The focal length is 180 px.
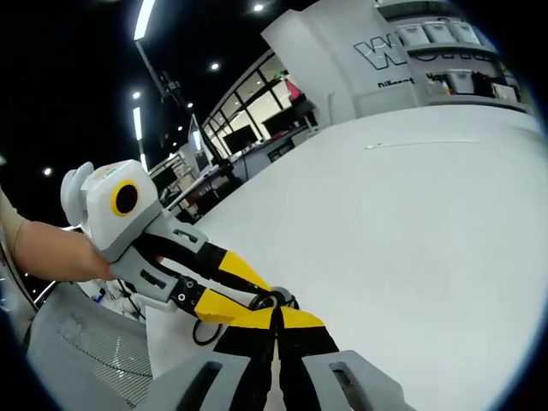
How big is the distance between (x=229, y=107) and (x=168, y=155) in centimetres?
223.1

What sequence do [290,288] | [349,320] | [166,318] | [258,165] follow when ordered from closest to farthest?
[349,320]
[290,288]
[166,318]
[258,165]

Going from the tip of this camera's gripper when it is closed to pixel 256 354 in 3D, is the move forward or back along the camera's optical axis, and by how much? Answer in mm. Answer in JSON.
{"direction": "back", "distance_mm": 70}

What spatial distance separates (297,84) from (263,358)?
2639 mm

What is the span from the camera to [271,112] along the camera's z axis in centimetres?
331.5

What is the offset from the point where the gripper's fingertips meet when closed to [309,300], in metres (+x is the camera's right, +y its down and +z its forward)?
(0.024, 0.009, 0.016)

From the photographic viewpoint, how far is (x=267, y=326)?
3.05 inches

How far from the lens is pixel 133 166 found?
0.099m

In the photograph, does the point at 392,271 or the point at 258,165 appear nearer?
the point at 392,271

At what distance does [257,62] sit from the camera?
2.481 m

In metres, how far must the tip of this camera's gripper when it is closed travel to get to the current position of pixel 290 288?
0.039

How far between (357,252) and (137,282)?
19.2cm

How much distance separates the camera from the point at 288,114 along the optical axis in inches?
99.55

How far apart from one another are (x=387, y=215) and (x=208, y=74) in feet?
12.236

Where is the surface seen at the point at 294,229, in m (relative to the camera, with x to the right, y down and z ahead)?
(0.024, 0.017, 0.244)

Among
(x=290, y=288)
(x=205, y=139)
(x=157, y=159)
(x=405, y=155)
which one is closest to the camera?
(x=290, y=288)

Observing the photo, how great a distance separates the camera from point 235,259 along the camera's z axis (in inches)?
5.77

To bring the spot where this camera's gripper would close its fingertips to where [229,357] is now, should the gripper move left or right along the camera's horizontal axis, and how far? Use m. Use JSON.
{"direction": "left", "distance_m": 0.021}

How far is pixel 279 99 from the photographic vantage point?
301.5 cm

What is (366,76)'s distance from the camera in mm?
1395

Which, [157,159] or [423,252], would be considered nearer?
[423,252]

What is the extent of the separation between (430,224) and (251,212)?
317 mm

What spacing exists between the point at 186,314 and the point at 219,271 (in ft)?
0.402

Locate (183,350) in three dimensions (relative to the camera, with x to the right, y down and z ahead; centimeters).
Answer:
(-10.2, 14.8, 14.0)

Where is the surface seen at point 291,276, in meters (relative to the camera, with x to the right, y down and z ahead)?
(0.015, 0.059, 0.176)

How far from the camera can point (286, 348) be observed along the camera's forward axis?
6.1cm

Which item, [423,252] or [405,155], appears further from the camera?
[405,155]
